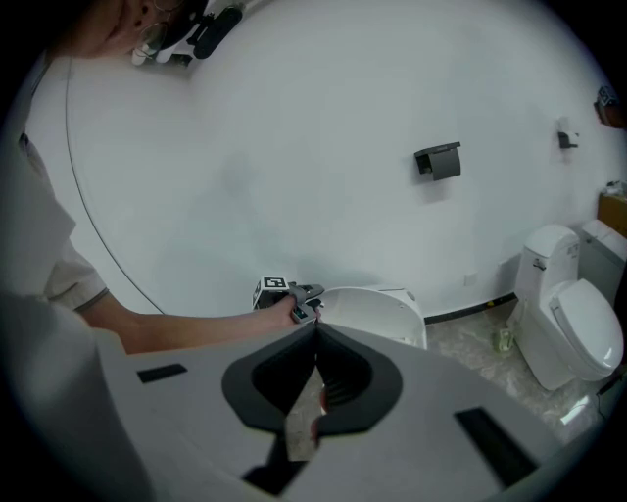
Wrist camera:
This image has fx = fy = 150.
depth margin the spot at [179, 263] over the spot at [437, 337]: 0.230 m
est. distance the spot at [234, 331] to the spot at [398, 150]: 0.812 m
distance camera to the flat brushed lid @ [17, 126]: flat brushed lid not visible
